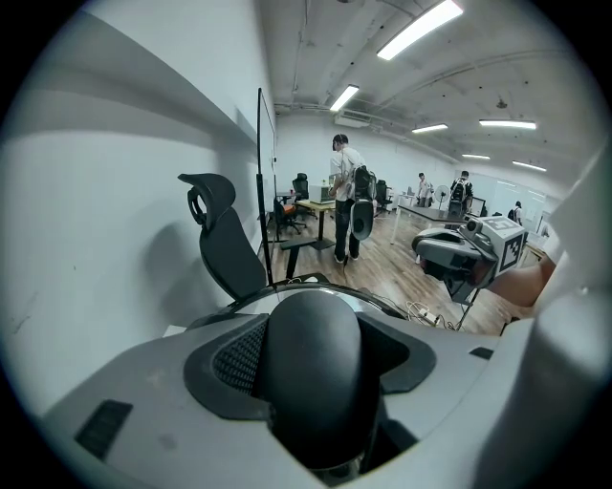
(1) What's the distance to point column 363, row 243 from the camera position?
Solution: Around 2.49 meters
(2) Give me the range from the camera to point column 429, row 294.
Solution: Around 1.35 meters
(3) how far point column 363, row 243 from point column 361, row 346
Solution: Around 2.59 meters
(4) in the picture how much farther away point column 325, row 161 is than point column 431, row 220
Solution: Around 2.48 meters
